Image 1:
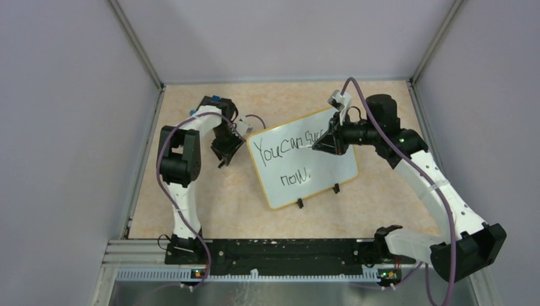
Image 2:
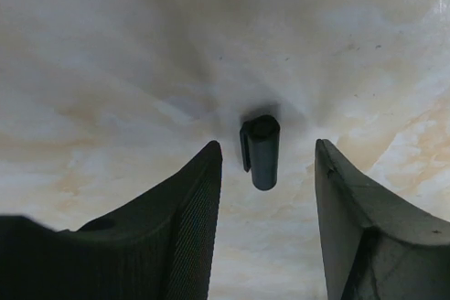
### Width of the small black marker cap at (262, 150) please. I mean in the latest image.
0.015 meters

